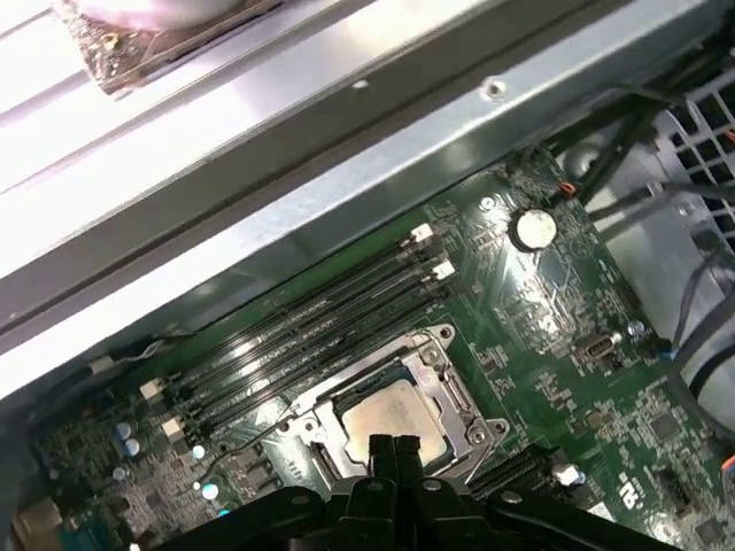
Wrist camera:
**Depth estimate for the surface at (x=223, y=256), please. Round it. Answer in a sentence.**
It's about 3 inches away.

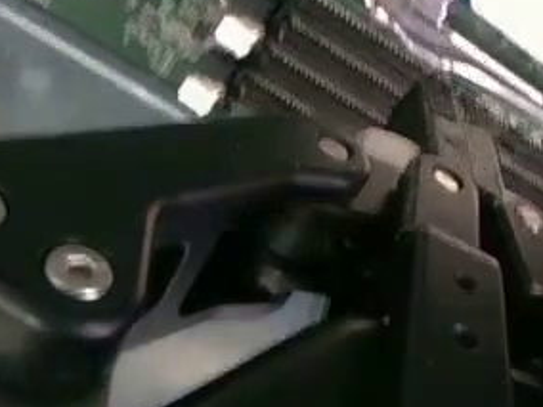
**Depth estimate for the surface at (x=92, y=226), please. Round it. Answer in a sentence.**
It's about 3 inches away.

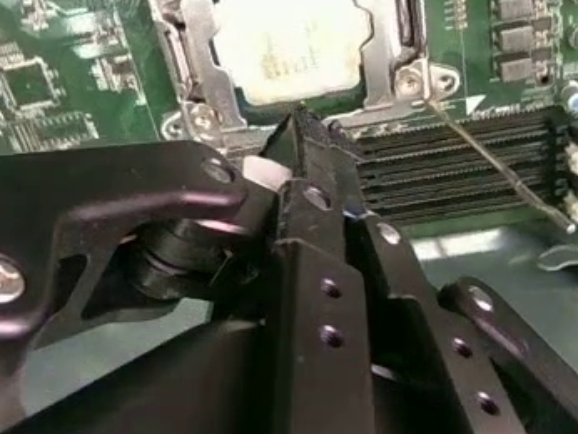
**Depth estimate for the surface at (x=370, y=112), please. Round it. Answer in a sentence.**
It's about 9 inches away.

